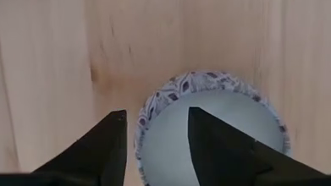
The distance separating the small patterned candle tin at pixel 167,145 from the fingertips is 0.013 meters.
